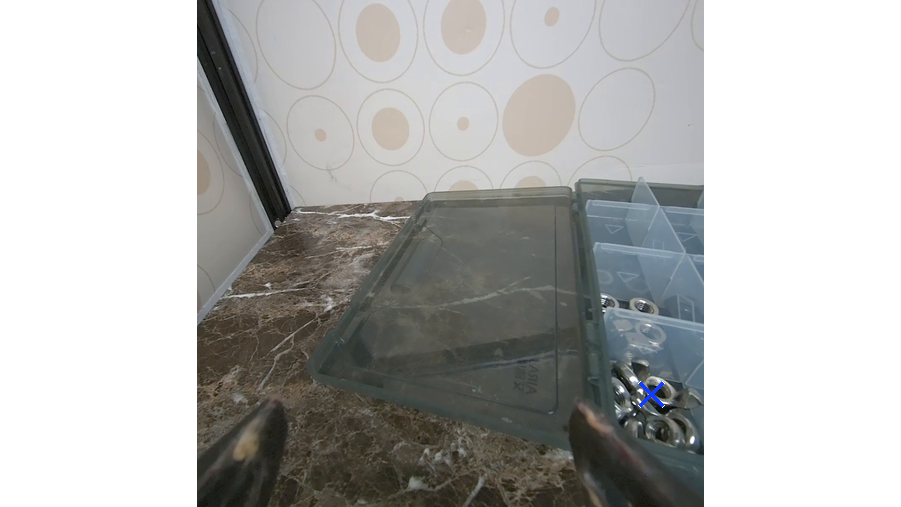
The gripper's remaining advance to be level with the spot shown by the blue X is 6.8 cm.
